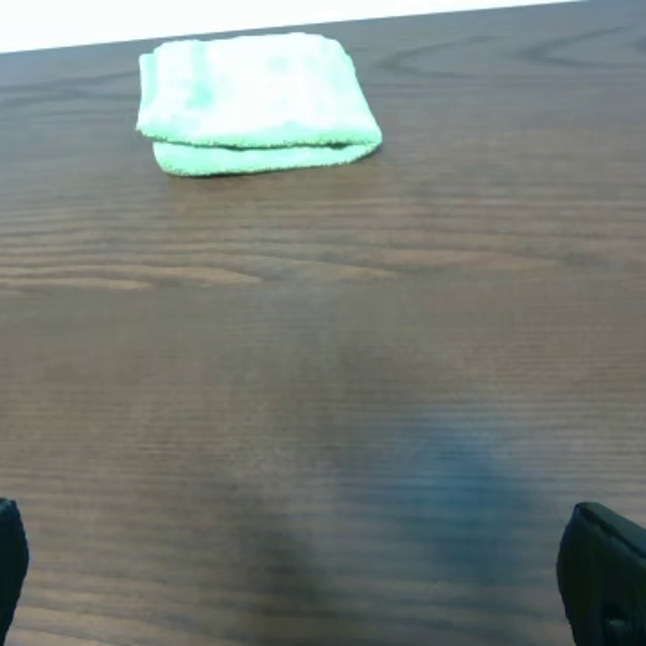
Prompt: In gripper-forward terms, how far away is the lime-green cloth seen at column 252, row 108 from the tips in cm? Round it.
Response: around 33 cm

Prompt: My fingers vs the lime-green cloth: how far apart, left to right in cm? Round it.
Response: 2 cm to the left

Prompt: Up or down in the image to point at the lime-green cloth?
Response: up

